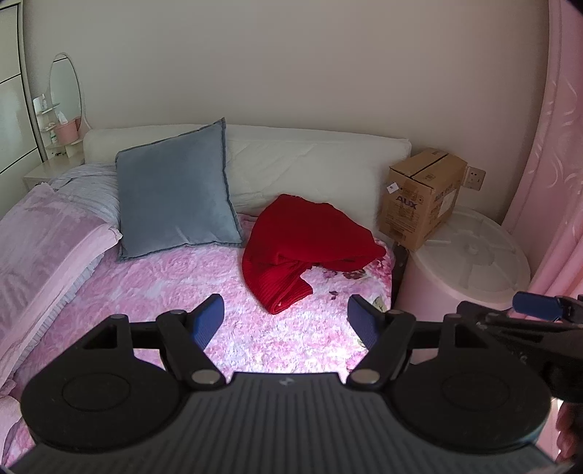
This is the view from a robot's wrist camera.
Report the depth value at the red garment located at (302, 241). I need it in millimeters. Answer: about 713 millimeters
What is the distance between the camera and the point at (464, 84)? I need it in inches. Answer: about 26.3 inches
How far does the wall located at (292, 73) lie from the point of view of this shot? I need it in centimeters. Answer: about 81.8 centimeters
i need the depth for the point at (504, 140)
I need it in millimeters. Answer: about 722 millimeters
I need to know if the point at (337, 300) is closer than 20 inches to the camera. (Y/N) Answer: N
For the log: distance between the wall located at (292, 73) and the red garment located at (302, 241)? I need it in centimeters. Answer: about 57.7 centimeters
